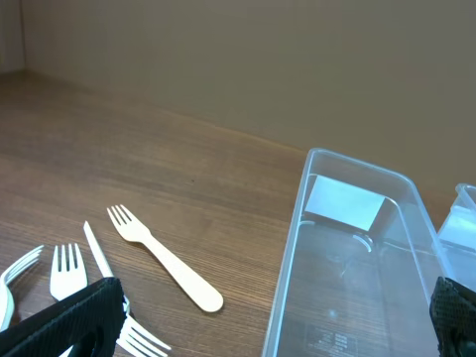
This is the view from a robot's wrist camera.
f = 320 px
**Question:** Tell me how far the end effector's fingertips are from the cream fork seen at (x=134, y=231). Use cm. Digits only.
**Answer:** 27.8

